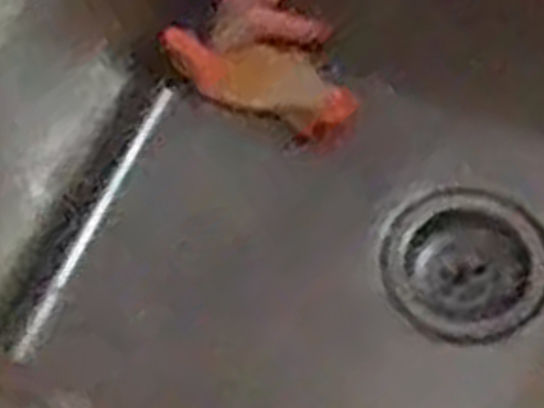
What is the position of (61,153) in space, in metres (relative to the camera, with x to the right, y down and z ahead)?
(-0.132, -0.032, 0.899)

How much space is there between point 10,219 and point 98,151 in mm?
104

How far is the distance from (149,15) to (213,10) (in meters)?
0.045

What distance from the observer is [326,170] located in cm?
96.3

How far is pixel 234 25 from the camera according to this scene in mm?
967

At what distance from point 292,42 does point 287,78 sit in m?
0.025

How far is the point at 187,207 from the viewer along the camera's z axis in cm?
95.1

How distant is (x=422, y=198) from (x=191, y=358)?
0.185 metres

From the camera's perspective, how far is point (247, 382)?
0.918m

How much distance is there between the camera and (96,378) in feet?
2.959

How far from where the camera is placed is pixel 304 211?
0.952 metres

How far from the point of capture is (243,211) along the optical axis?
0.954 metres

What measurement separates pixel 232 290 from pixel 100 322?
0.088m

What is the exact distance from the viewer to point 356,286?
93.8 cm

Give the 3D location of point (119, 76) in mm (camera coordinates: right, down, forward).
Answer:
(-100, -84, 945)

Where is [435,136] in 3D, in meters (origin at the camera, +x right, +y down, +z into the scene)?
(0.110, -0.045, 0.970)

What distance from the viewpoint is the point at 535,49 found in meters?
0.974

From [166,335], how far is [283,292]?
8.1cm
